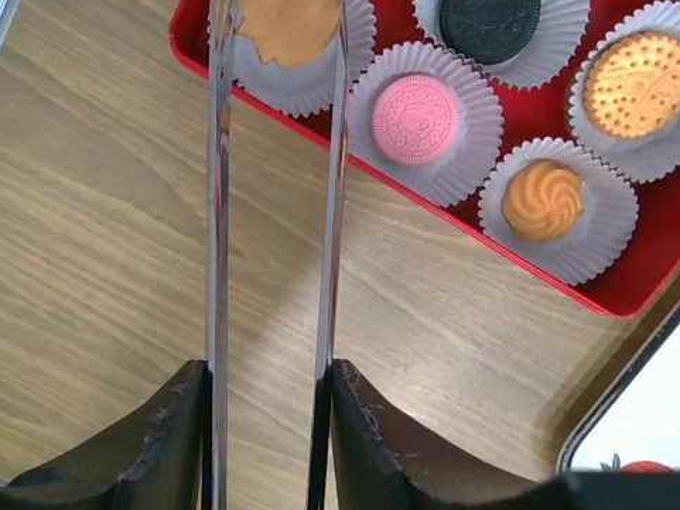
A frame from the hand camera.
Q: Counting objects from the left edge of the photo, would the pink cookie seen at (416,110) be counted before the round orange cookie seen at (639,86)?
A: Yes.
Q: From the camera's view, the pink cookie seen at (416,110) is not on which side of the round orange cookie seen at (639,86): left or right?
A: Right.
